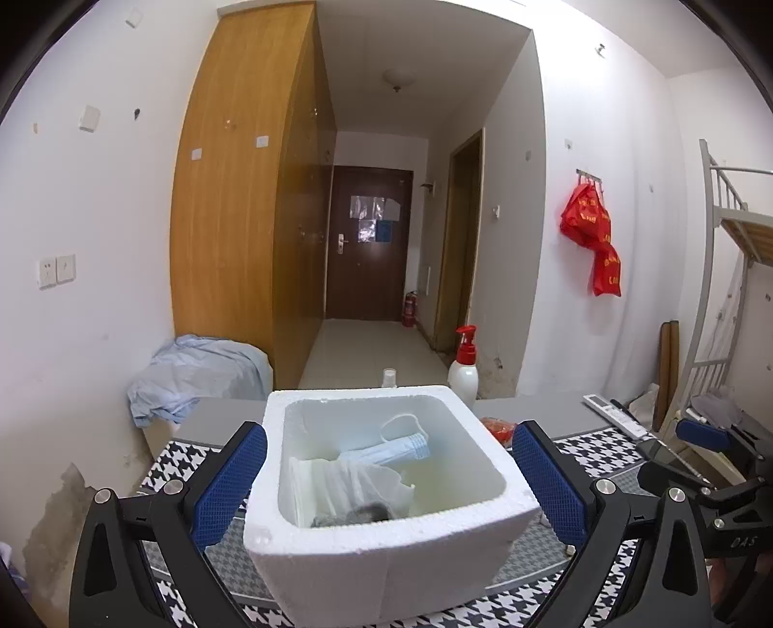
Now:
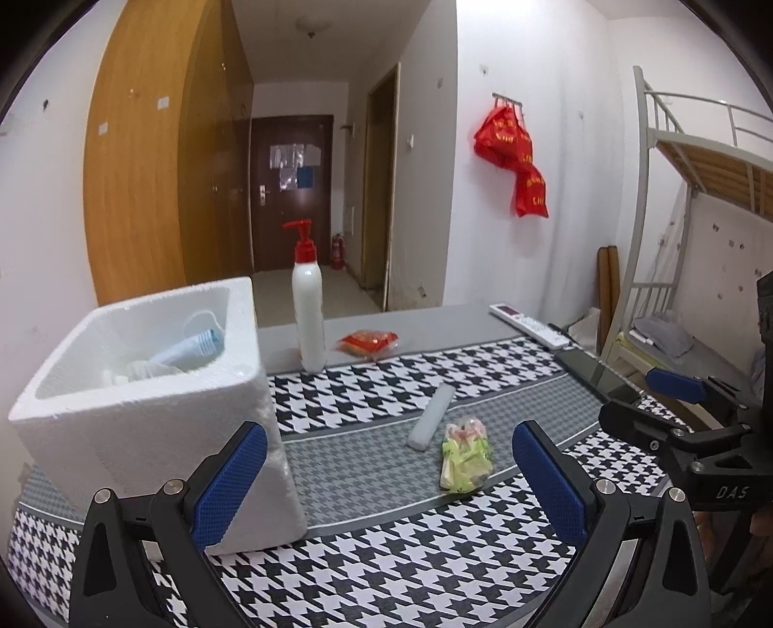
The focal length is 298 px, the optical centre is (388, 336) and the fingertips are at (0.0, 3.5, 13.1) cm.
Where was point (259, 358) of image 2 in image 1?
[529, 487]
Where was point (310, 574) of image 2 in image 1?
[482, 624]
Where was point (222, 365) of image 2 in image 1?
[511, 499]
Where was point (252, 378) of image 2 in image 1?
[532, 509]
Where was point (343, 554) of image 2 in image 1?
[505, 607]
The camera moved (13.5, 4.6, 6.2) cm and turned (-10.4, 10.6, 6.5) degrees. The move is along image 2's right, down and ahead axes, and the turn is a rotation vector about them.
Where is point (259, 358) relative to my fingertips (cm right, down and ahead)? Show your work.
Same point in image 1: (529, 487)
Lens distortion: too large to triangulate
Depth ≈ 13.2 cm
Right of the camera ≈ -6.2 cm
Down from the camera ≈ 1.0 cm
From the fingertips = (right, down, depth) - fingertips = (-6.2, 1.0, 13.2) - (0.0, 3.5, 13.1) = (-6.2, -2.5, 0.1) cm
If I closed now, would that point be between the fingertips? no
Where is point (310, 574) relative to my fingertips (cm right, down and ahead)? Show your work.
Same point in image 1: (482, 624)
Lens distortion: too large to triangulate
Depth ≈ 16.2 cm
Right of the camera ≈ -5.8 cm
Down from the camera ≈ 17.6 cm
From the fingertips = (right, down, depth) - fingertips = (-5.8, 17.6, 16.2) - (0.0, 3.5, 13.1) = (-5.8, 14.1, 3.1) cm
If I closed now, would that point be between the fingertips? no
